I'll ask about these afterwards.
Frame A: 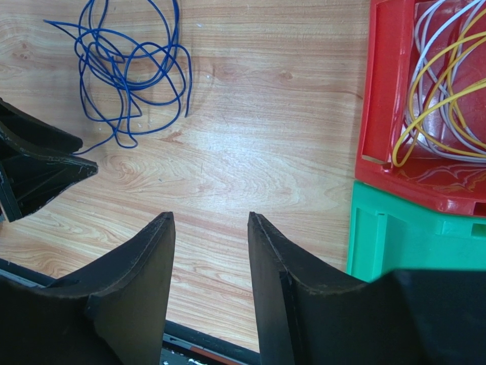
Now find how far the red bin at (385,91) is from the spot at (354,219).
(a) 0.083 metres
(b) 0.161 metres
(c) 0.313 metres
a

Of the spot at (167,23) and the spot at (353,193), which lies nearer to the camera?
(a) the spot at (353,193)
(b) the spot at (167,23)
a

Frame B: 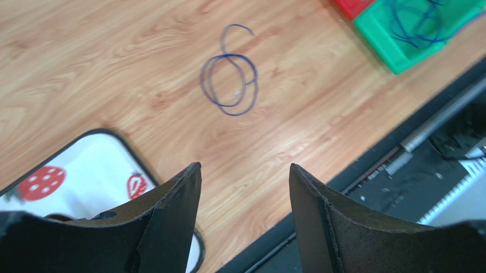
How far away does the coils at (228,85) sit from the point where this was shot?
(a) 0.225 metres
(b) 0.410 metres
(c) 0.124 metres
b

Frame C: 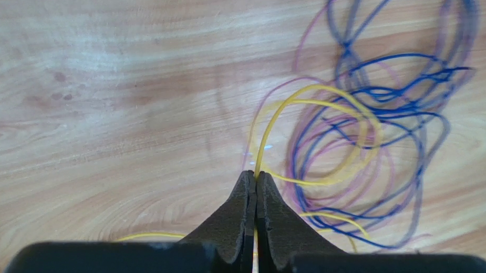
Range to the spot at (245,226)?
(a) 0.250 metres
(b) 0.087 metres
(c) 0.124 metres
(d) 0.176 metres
b

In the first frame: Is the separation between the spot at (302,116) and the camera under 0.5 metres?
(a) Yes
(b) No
a

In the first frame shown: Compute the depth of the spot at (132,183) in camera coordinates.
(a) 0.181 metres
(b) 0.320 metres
b

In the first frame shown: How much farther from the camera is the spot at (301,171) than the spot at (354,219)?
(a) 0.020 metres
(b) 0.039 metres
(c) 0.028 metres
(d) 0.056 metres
b

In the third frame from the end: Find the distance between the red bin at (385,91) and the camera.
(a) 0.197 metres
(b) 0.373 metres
a

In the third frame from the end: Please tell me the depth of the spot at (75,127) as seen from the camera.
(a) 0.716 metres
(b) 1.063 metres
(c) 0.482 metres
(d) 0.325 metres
d

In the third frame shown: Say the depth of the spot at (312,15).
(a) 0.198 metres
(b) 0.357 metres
a

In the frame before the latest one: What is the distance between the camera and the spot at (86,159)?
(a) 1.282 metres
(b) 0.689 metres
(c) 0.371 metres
c

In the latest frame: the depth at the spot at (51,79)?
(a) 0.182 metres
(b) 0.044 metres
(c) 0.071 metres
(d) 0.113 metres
a

